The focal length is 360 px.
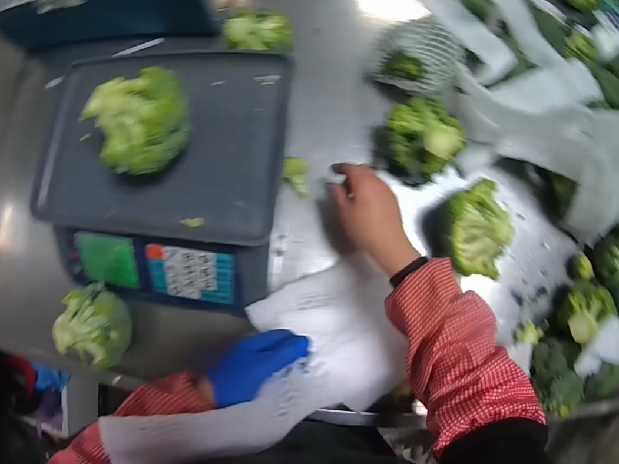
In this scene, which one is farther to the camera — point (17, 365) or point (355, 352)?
point (17, 365)

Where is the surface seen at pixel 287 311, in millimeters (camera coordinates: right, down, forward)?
(-27, 97, 434)

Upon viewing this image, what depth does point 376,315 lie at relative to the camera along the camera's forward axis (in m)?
0.45

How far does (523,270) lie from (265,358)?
1.458 ft

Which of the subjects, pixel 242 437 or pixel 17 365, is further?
pixel 17 365

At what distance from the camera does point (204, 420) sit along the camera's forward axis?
0.876 ft

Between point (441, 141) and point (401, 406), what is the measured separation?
37.0 cm

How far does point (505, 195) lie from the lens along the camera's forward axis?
532mm

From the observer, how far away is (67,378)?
82.3 centimetres

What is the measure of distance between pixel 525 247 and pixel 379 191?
0.30 meters

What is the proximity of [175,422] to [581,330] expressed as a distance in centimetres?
52.5

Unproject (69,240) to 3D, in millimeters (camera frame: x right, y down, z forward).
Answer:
(-325, 7, 414)

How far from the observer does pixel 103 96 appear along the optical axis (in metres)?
0.29

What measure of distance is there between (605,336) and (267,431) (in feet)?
1.57

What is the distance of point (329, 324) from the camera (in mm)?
434

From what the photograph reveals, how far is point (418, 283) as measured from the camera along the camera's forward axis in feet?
1.13

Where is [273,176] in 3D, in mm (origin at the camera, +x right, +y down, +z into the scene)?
(-38, -61, 389)

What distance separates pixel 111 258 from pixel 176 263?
0.10 m

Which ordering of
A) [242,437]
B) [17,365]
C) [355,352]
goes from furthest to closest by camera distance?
[17,365] > [355,352] > [242,437]

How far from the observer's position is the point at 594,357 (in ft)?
1.23

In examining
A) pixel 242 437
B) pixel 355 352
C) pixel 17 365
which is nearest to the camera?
pixel 242 437

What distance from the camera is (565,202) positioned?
47.1 centimetres
